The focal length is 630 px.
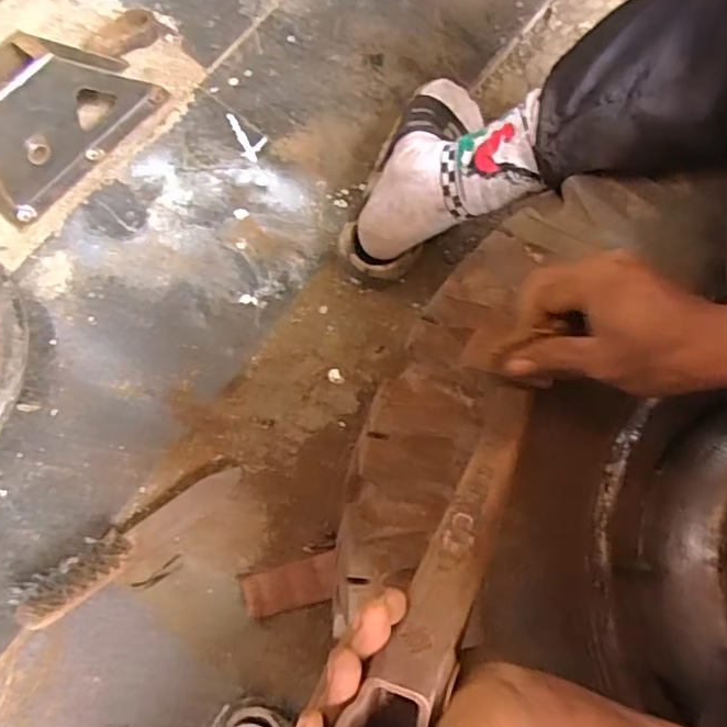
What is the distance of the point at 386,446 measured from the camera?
455mm

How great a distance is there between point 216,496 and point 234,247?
0.892 feet

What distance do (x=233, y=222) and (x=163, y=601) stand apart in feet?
1.315

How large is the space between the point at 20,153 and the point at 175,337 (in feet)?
0.830

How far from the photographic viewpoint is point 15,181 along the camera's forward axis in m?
0.691

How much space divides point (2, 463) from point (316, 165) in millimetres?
458

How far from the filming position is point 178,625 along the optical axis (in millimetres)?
593

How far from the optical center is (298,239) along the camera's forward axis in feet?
2.329

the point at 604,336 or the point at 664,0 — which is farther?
the point at 664,0

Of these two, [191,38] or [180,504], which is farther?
[191,38]

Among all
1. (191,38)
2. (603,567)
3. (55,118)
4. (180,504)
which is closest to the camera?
(603,567)

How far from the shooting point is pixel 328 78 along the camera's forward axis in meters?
0.773

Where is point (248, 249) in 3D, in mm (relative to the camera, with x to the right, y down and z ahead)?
(-127, -127, 708)

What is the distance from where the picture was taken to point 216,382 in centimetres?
66.2

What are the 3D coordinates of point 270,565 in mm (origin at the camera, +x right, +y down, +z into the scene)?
(-88, 191, 608)

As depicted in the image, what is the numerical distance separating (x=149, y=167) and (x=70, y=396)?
279mm

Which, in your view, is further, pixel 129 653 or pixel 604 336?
pixel 129 653

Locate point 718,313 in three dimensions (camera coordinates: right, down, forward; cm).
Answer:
(19.8, -2.8, 34.8)

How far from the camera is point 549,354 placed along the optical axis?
388 millimetres

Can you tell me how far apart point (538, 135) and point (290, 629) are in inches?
19.15

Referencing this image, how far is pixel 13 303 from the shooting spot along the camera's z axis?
2.107 feet

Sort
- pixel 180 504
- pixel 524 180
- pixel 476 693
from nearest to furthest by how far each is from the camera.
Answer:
pixel 476 693, pixel 524 180, pixel 180 504

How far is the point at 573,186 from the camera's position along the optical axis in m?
0.516
